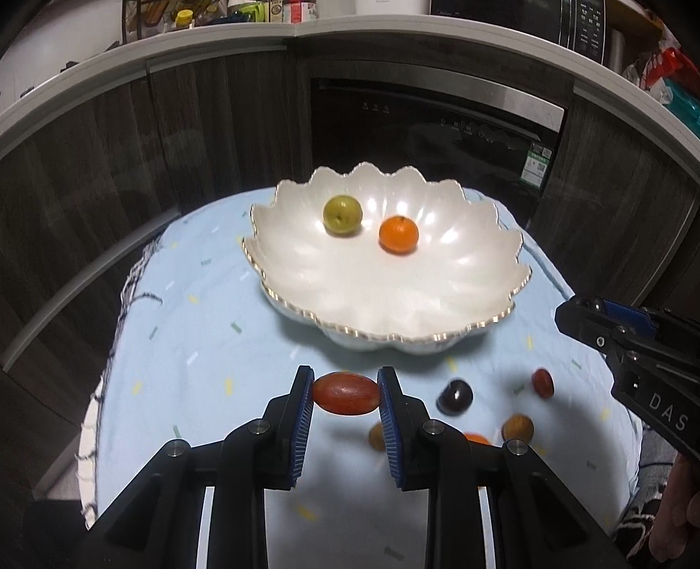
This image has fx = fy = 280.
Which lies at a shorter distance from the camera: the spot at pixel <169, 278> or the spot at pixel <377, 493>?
the spot at pixel <377, 493>
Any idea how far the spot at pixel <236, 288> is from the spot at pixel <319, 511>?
22.8 cm
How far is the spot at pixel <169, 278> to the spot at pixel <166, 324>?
7.4 cm
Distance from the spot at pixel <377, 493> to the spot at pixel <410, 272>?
22.0 cm
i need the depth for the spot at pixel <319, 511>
14.1 cm
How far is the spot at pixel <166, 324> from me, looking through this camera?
24.3 cm
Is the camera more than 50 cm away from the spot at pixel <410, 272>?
nope
